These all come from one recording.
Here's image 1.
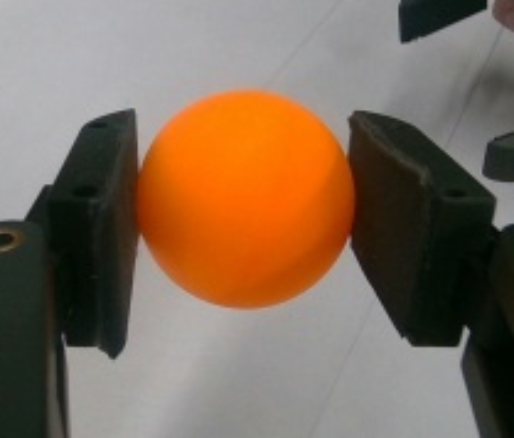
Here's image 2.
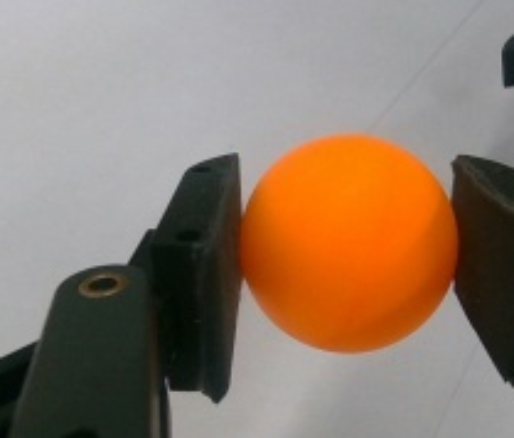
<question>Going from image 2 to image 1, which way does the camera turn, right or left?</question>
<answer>Right</answer>
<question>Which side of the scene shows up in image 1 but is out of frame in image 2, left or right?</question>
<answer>Right</answer>
